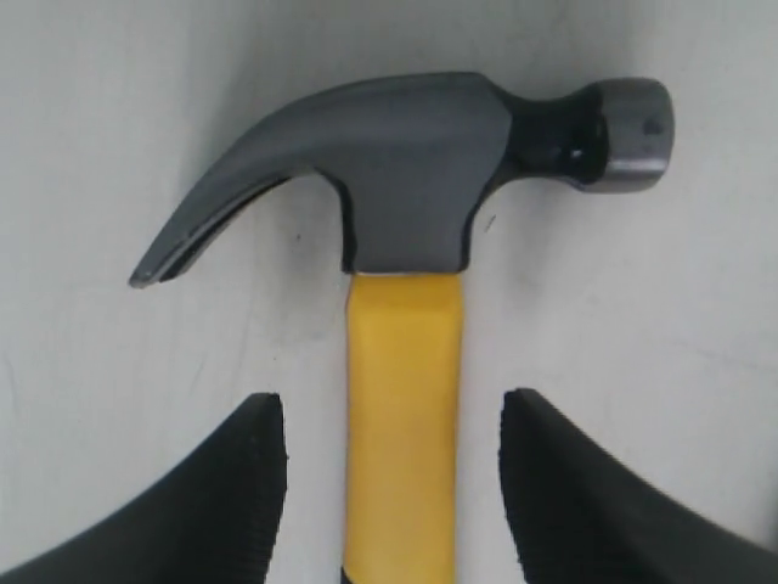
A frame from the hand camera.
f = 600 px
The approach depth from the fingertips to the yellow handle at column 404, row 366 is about 7 mm.
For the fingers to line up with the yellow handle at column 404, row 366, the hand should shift 2 mm to the right.
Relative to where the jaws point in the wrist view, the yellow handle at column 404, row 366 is 12 mm up.
